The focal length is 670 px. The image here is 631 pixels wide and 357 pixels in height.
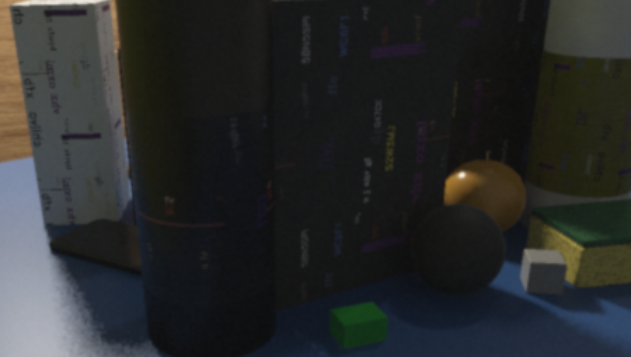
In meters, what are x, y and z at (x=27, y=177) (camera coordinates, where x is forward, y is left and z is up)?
(0.760, 0.338, 0.002)

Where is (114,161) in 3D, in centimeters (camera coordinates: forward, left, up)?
(61.5, 18.9, 1.6)

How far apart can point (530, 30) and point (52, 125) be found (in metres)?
0.437

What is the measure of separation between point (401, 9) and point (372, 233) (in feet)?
0.517

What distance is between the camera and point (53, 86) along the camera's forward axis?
1.898ft

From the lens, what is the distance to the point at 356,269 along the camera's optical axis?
0.499 m

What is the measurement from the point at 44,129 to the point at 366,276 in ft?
1.045

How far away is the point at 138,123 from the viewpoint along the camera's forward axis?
14.57 inches

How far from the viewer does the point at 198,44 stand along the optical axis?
0.346m

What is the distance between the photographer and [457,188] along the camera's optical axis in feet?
1.915

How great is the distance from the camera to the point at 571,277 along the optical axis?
0.514 metres

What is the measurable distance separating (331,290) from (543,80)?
0.266m

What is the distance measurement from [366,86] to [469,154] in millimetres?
213

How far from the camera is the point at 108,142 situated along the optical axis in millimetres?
599

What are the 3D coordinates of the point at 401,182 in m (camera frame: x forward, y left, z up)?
(0.500, -0.063, -0.004)

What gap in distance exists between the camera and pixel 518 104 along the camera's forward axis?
25.47 inches

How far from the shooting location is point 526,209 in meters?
0.628
